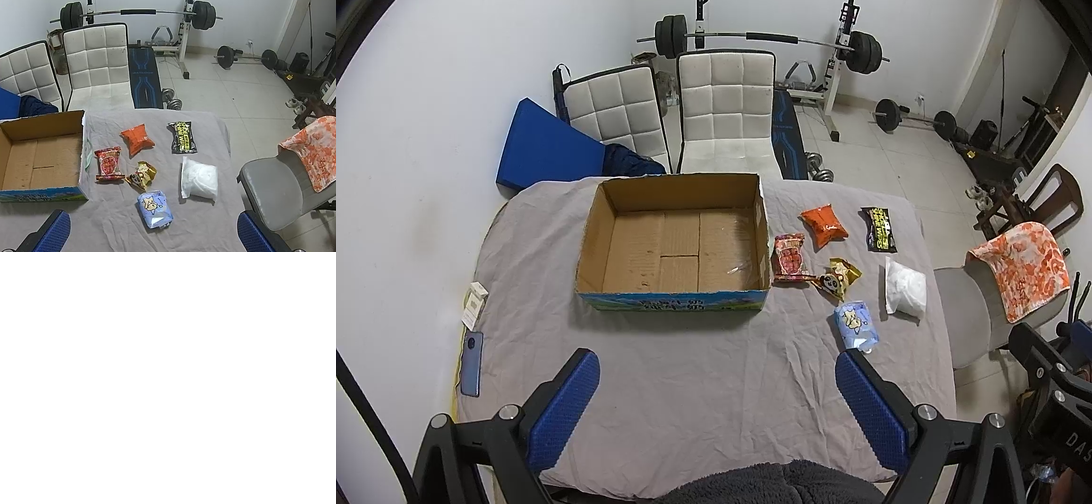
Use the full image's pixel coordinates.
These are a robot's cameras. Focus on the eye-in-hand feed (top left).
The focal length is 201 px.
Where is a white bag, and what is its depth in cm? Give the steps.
Pixel: (200, 181)
Endpoints: (180, 177), (217, 181)
Span in pixels = sqrt((217 - 180)^2 + (181 - 177)^2) = 37 px
Real span ≈ 10.6 cm
Depth = focal length * real span / span in pixels = 201 * 10.6 / 37 = 57.6 cm
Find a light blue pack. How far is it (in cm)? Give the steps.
Pixel: (155, 209)
Endpoints: (148, 192), (161, 228)
Span in pixels = sqrt((161 - 148)^2 + (228 - 192)^2) = 38 px
Real span ≈ 10.2 cm
Depth = focal length * real span / span in pixels = 201 * 10.2 / 38 = 54.0 cm
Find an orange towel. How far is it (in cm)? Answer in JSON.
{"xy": [321, 150], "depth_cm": 76.1}
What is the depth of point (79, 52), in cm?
104.9
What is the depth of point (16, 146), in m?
0.61
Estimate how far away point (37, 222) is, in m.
0.49
